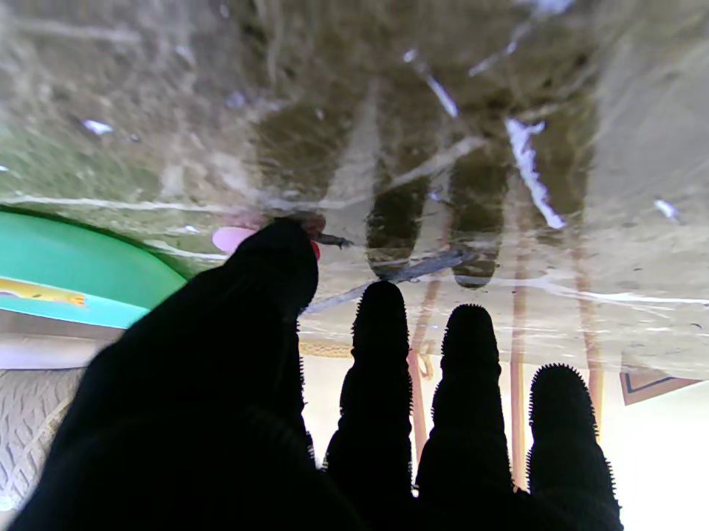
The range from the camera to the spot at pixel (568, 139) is 7 centimeters.
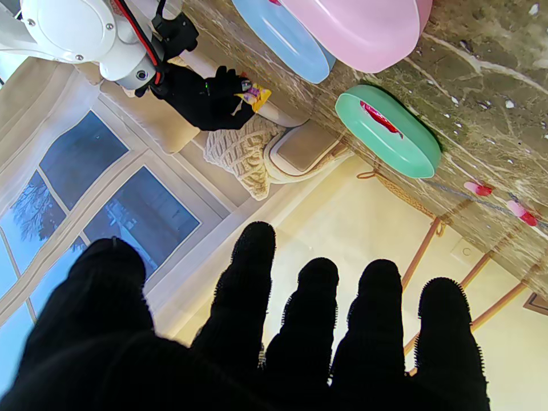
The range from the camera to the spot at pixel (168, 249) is 66 centimeters.
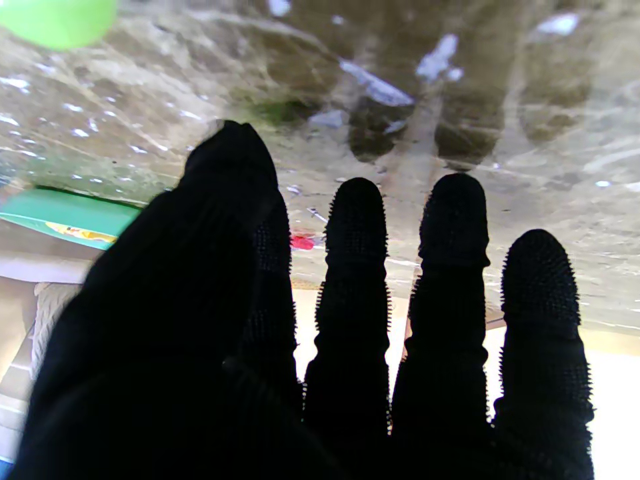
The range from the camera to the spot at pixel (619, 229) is 12 centimeters.
